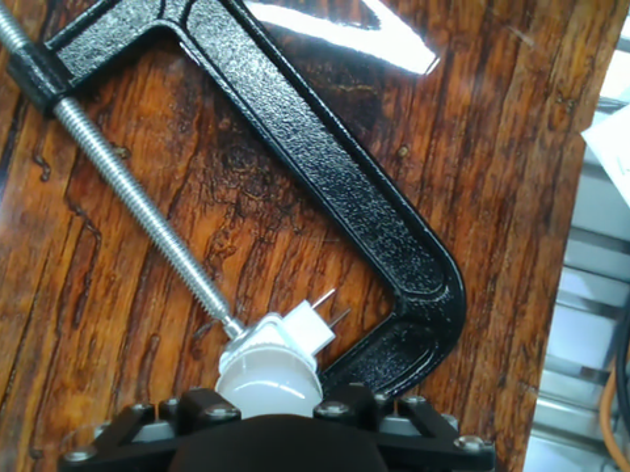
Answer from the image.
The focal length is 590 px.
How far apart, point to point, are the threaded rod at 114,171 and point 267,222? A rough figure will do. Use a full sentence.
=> The actual distance between the threaded rod at 114,171 and point 267,222 is close to 0.09 m.
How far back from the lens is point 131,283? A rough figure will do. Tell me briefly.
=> Looking through the camera, point 131,283 is about 0.36 m away.
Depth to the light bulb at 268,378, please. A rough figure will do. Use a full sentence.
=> As far as I can tell, the light bulb at 268,378 is 0.23 m from the camera.
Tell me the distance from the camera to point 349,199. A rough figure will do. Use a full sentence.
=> As far as I can tell, point 349,199 is 0.35 m from the camera.
